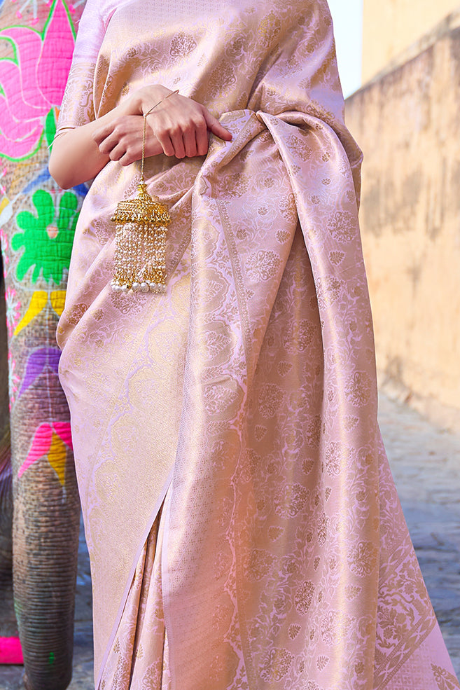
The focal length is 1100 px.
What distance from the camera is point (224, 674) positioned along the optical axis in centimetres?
149

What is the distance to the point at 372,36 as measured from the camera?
636 inches

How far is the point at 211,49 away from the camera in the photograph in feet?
5.14

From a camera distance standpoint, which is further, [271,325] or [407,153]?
[407,153]

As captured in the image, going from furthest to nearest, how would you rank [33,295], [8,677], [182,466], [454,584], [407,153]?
1. [407,153]
2. [454,584]
3. [8,677]
4. [33,295]
5. [182,466]

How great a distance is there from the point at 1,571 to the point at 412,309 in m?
6.50

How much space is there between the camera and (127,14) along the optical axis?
5.36ft

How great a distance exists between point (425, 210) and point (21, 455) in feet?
22.6

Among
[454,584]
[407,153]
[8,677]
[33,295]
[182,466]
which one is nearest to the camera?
[182,466]

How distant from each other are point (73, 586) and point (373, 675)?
2.24ft

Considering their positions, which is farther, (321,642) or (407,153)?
(407,153)

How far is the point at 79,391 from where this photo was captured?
65.0 inches

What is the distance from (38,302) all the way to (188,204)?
0.54 m

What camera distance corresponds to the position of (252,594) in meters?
1.52

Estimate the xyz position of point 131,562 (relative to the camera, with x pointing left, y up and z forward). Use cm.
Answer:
(14, -30, 155)

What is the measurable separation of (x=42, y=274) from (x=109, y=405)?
498mm

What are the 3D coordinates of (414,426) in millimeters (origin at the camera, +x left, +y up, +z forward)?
(-1299, -574, 7792)

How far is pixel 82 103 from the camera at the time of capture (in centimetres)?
173

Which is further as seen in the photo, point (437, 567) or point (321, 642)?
point (437, 567)

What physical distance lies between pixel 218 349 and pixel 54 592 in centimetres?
69

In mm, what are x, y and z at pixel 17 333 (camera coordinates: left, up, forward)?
(392, 22, 2044)

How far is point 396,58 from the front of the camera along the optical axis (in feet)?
34.7

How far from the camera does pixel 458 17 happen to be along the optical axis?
350 inches
